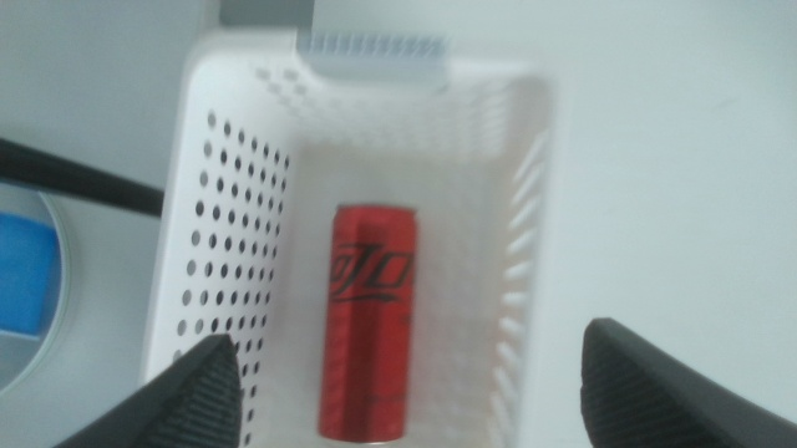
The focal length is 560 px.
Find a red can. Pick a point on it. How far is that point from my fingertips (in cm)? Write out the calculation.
Where the fingertips would meet: at (417, 371), depth ~ 11.9 cm
Red can: at (370, 325), depth ~ 31.6 cm
Forward = object depth - fingertip depth = 31.6 - 11.9 = 19.7 cm
Right of the fingertips ~ -1.9 cm
Down from the fingertips ~ 2.6 cm
Total distance = sqrt(forward**2 + right**2 + down**2) = sqrt(19.7**2 + (-1.9)**2 + 2.6**2) = 20.0 cm
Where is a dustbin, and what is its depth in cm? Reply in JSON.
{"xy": [226, 224], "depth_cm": 29.9}
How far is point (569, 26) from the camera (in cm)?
38.8
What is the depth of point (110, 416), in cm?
8.5
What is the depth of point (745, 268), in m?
0.350
